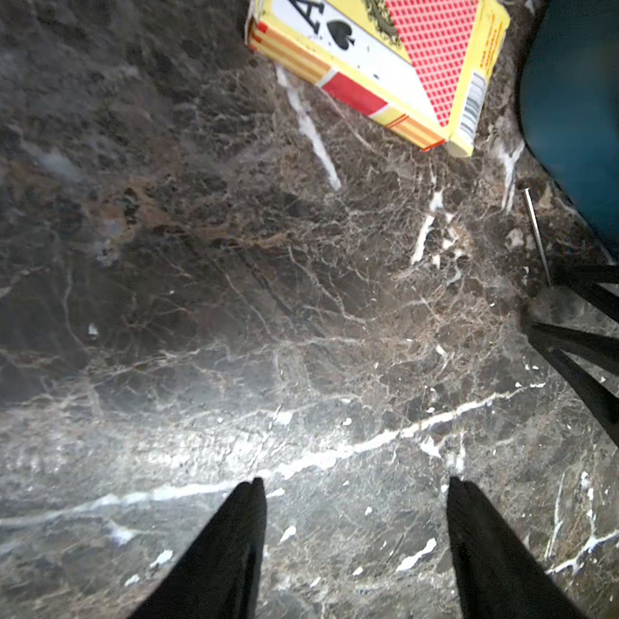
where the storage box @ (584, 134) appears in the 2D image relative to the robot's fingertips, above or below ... above
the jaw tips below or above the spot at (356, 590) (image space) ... above
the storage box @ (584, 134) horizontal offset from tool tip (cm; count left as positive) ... -11.6
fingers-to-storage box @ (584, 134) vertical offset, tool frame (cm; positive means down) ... -7.9
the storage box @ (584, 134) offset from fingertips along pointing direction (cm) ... 13.3
